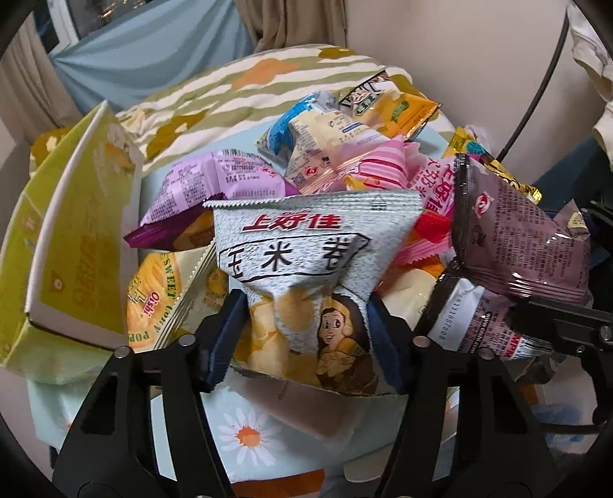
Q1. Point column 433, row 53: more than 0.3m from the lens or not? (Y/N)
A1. Y.

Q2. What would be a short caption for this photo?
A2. Gripper reaching into assorted snack packets

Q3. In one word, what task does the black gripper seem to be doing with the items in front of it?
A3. Grasping

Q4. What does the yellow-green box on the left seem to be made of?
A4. It seems to be made of cardboard.

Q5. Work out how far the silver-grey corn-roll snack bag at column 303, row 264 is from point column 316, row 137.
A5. Approx. 0.134m.

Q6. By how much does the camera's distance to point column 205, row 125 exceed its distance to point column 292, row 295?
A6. Approx. 0.549m.

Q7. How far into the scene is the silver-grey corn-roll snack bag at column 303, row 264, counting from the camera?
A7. Approx. 0.091m.

